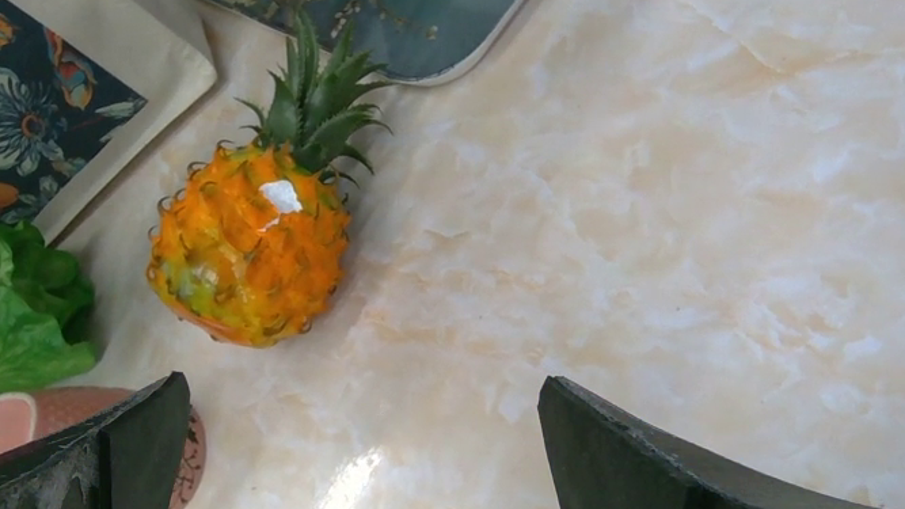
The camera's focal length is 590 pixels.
- If things can only be pushed leftward in the camera's view, which of the pink mug or the pineapple should be pushed to widen the gap between them?
- The pink mug.
- If the image were flipped so that up becomes down, which side of the pink mug would the pineapple be on, right or left?
- Right.
- Which of the pineapple or the pink mug survives longer if the picture is cropped downward from its top?
- The pink mug.
